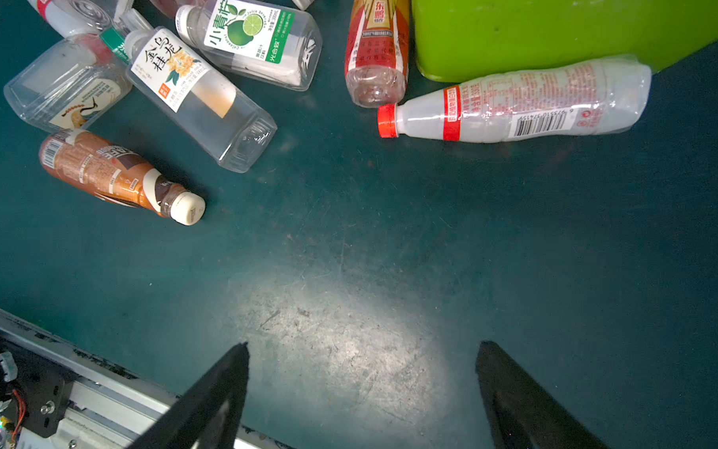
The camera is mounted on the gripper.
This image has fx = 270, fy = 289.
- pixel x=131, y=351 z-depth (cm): 32.0
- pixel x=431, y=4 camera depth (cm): 17.7
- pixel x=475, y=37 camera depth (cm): 20.0
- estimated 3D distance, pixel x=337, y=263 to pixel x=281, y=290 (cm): 6.9
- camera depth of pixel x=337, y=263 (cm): 28.3
